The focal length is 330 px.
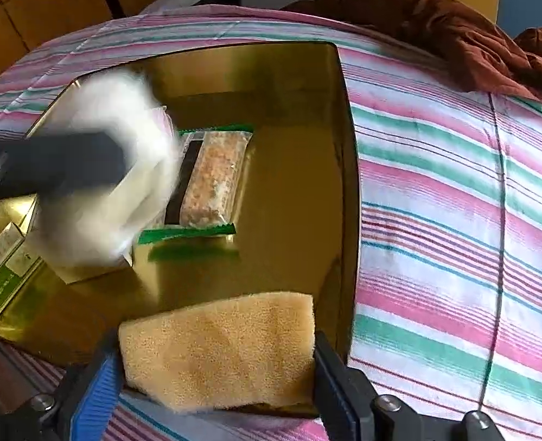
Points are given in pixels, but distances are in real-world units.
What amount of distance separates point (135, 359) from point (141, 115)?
0.249 feet

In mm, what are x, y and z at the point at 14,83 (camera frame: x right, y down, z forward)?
(-507, -301, 492)

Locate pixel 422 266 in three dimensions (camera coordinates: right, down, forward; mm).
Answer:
(94, 26, 188)

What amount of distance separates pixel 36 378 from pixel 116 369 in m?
0.136

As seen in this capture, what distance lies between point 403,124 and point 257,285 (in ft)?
0.618

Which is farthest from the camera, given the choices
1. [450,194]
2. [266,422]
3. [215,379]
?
[450,194]

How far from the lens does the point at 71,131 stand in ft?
0.241

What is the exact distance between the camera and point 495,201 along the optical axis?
0.704 ft

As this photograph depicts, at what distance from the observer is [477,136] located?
256 millimetres

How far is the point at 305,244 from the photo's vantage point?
0.205 meters

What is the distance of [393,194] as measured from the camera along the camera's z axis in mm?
222

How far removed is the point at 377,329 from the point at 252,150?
6.43 inches

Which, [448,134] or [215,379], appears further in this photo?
[448,134]

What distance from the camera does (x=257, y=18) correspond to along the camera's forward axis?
0.437m

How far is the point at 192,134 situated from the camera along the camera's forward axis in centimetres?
24.8

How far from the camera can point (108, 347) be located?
0.090 metres

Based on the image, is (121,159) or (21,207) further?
(21,207)

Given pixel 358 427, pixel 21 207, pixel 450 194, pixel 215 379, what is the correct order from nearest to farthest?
pixel 358 427
pixel 215 379
pixel 450 194
pixel 21 207

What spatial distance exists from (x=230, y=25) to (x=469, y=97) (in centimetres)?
33.8

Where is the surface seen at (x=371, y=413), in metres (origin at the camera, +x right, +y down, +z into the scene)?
(0.027, 0.047, 0.070)

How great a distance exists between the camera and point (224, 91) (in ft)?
1.028

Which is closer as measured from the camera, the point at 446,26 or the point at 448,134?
the point at 448,134

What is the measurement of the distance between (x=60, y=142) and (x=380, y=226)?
18.6cm
